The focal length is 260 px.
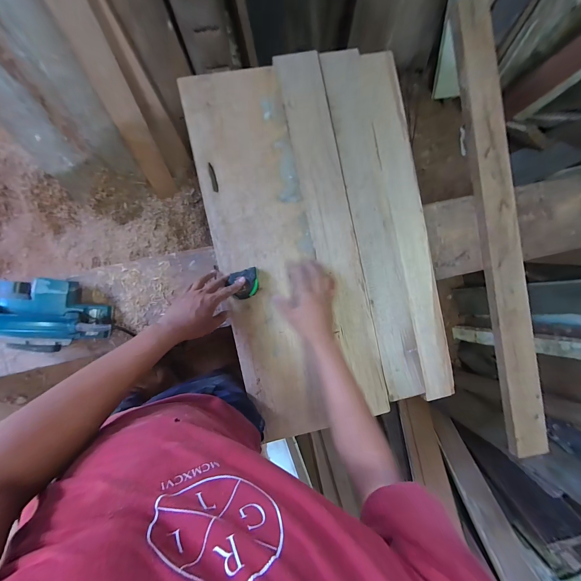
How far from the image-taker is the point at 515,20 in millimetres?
1037

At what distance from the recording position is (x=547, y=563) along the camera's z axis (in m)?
0.97

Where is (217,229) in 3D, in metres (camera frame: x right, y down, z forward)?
(-0.171, -0.143, 0.604)

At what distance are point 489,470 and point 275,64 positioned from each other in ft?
5.46

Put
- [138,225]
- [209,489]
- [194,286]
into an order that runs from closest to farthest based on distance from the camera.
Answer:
1. [209,489]
2. [194,286]
3. [138,225]

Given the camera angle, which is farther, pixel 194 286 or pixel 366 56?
pixel 366 56

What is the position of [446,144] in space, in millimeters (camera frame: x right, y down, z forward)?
(737, -688, 1219)

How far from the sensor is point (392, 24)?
80.9 centimetres

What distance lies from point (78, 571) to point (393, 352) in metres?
0.62

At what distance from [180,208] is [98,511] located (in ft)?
3.06

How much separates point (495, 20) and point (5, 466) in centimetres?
184.7

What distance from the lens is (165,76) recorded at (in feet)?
2.41

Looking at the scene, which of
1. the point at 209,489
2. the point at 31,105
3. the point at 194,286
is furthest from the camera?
the point at 31,105

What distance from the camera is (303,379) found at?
0.62 meters

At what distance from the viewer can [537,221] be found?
712 mm

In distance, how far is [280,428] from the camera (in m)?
0.62

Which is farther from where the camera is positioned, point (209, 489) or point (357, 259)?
point (357, 259)

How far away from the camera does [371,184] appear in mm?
634

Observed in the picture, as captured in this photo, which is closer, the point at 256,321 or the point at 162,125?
the point at 256,321

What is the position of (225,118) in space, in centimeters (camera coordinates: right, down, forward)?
(-14.9, -39.6, 59.5)

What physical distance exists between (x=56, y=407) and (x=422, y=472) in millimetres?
1346

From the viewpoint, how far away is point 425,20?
3.290ft

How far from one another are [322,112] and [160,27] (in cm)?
46.7
